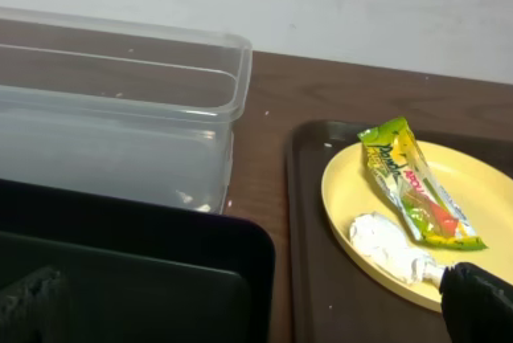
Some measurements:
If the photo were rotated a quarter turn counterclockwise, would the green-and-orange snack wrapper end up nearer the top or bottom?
top
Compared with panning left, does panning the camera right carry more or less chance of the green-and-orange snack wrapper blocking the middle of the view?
more
